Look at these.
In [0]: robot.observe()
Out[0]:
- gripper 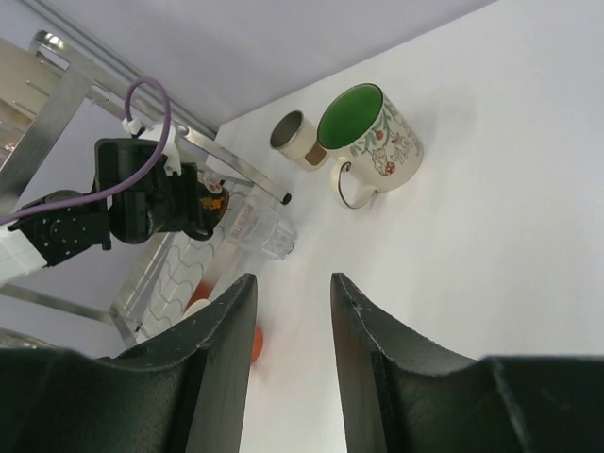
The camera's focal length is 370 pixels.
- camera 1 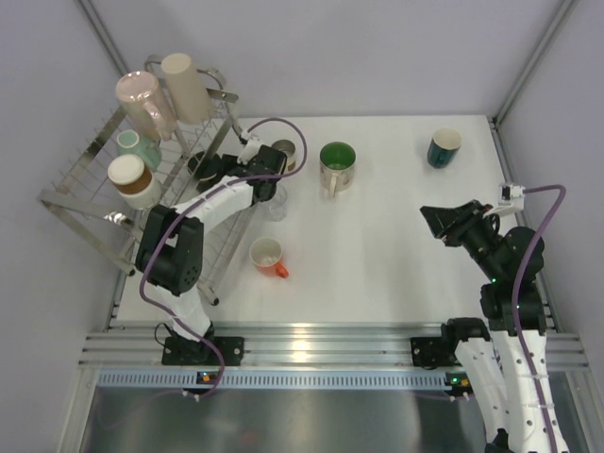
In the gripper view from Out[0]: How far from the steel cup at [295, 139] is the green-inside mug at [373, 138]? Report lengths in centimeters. 18.0 cm
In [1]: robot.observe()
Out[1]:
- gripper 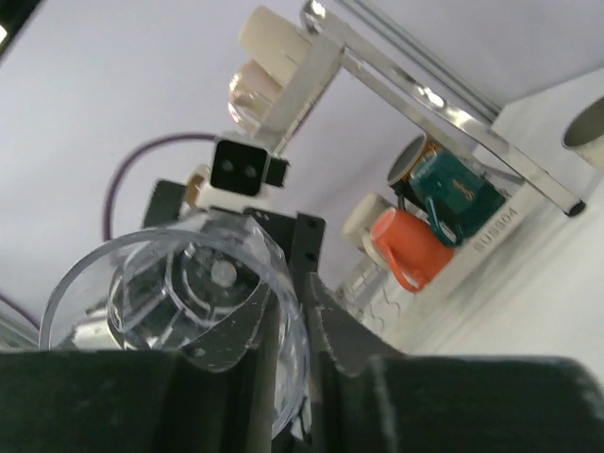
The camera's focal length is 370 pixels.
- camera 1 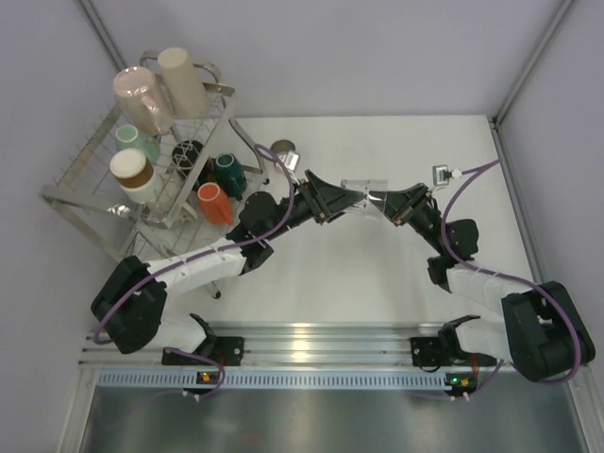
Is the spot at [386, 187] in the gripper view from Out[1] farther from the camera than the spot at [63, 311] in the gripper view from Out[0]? yes
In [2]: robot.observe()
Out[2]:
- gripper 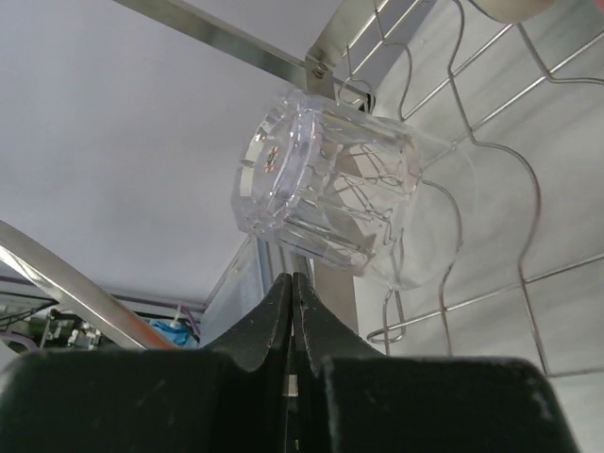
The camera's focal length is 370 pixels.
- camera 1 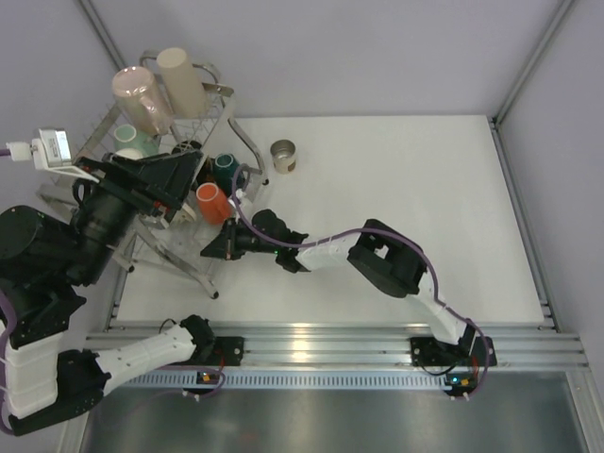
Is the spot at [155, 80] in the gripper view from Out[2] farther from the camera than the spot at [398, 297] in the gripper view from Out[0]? no
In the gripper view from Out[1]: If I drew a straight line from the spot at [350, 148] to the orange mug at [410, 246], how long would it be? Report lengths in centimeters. 38.2 cm
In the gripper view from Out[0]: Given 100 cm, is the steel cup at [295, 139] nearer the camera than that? yes
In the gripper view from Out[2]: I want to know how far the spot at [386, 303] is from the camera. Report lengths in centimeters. 25.7 cm
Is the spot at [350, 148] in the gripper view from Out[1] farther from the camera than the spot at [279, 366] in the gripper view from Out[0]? yes
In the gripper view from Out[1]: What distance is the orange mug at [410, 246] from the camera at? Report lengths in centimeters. 51.1 cm
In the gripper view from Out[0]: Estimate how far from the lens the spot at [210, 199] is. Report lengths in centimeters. 57.2 cm
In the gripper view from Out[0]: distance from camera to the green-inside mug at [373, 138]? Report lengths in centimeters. 43.9 cm
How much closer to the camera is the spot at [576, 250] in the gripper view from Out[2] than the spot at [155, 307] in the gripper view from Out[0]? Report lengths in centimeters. 56.0 cm
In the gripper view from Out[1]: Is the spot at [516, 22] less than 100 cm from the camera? yes
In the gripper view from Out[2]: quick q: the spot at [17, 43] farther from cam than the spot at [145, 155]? no
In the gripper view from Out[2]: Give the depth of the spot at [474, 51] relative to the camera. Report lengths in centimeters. 25.0 cm
